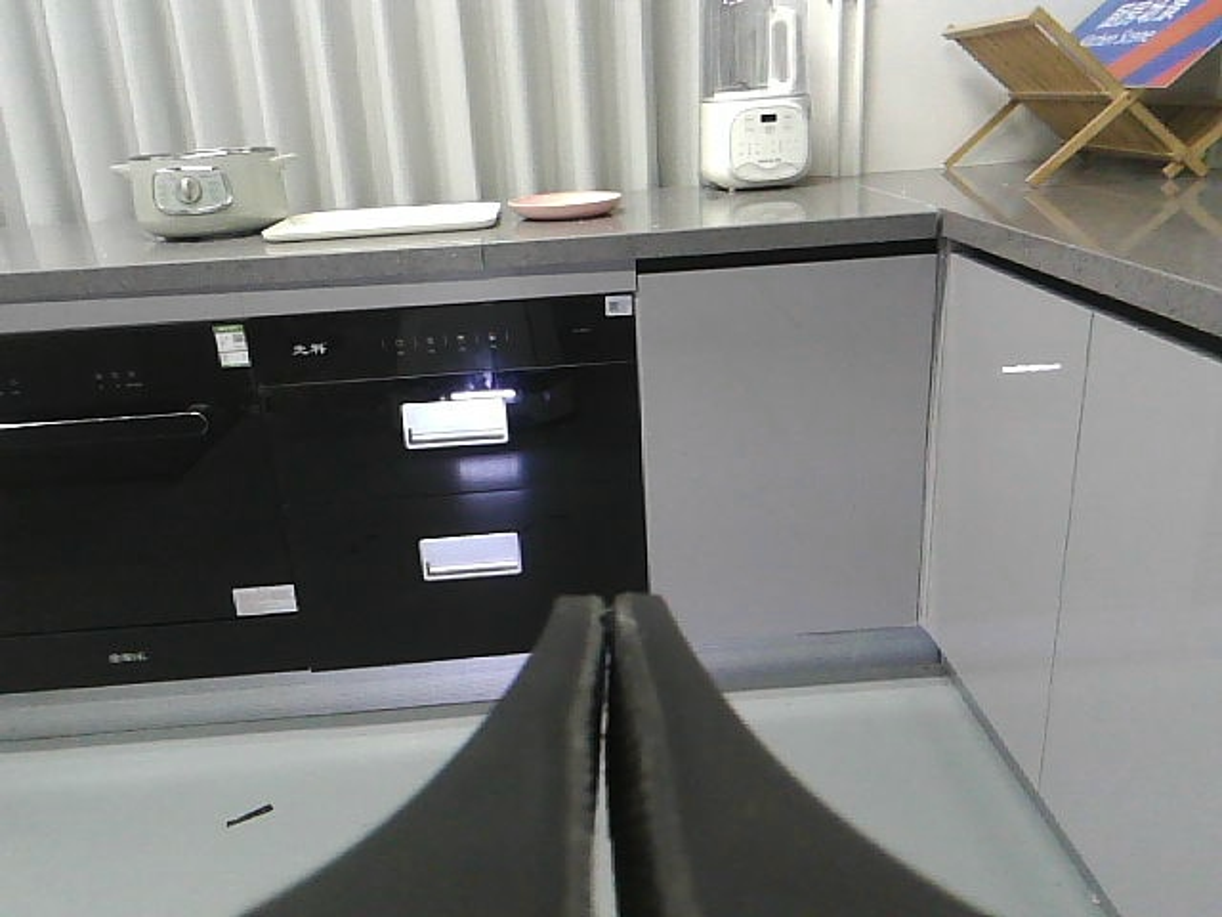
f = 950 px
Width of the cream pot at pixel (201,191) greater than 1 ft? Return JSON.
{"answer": false}

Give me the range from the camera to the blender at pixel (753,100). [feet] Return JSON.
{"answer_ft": 5.7}

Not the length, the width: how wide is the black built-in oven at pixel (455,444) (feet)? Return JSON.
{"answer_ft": 1.9}

